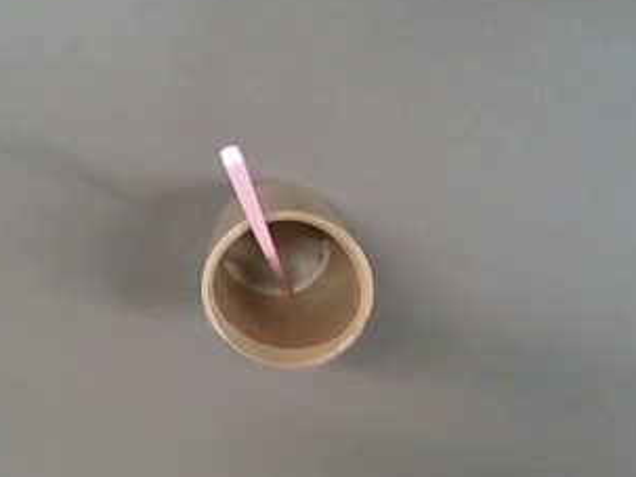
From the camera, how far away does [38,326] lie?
515 mm

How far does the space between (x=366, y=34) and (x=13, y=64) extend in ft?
0.706

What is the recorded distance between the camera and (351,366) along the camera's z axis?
0.541 m

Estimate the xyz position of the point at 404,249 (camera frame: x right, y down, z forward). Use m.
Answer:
(0.053, 0.007, 0.529)

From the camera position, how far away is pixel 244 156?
50.8cm

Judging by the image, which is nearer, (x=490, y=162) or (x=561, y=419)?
(x=490, y=162)

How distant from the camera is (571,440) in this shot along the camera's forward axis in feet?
1.854

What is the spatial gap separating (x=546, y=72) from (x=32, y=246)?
337 millimetres

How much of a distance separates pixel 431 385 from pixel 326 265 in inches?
4.50

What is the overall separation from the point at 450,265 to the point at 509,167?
7.1cm

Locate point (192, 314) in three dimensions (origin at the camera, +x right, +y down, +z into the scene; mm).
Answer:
(-83, 49, 524)

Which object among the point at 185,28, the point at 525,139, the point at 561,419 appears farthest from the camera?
the point at 561,419

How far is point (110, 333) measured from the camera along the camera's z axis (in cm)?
52.0

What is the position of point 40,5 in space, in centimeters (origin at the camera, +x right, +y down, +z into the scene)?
(-16.7, -14.1, 47.9)

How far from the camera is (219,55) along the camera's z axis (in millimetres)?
495

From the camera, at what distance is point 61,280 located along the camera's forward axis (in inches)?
20.11

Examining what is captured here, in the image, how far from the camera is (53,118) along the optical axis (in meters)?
0.492

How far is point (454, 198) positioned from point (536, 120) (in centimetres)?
6.7

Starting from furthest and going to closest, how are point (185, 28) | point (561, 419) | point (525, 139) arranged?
point (561, 419), point (525, 139), point (185, 28)

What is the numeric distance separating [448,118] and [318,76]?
84 mm

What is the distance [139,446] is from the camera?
53.7 centimetres

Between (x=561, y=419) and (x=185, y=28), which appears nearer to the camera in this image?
(x=185, y=28)
